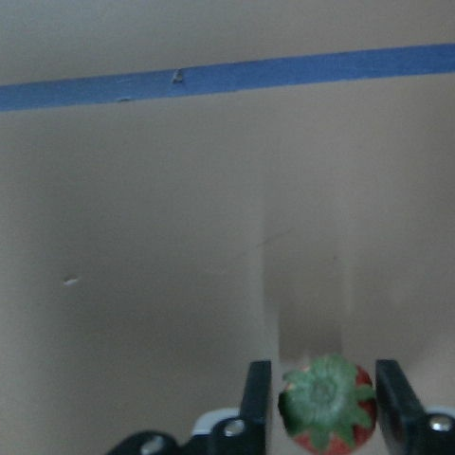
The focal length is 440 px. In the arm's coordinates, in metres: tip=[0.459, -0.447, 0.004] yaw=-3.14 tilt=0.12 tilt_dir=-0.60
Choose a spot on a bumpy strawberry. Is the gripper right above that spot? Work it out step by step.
Bumpy strawberry: pixel (327, 405)
Where the gripper would land: (323, 387)
Gap right in the picture ≈ 0.002 m
Gap up in the picture ≈ 0.003 m
Picture right, in the arm's axes = (cos(yaw), sin(yaw)) = (cos(-3.14), sin(-3.14)) = (-1.000, -0.002)
Picture up, in the arm's axes = (-sin(yaw), cos(yaw)) = (0.002, -1.000)
Move = gap right × picture right + gap up × picture up = 0.002 × (-1.000, -0.002) + 0.003 × (0.002, -1.000) = (-0.002, -0.003) m
Goal = tip + move = (0.459, -0.447) + (-0.002, -0.003) = (0.457, -0.450) m
Distance to move = √((-0.002)² + (-0.003)²) = 0.004 m
Lined up (within 0.02 m)? 0.004 < 0.02, so yes
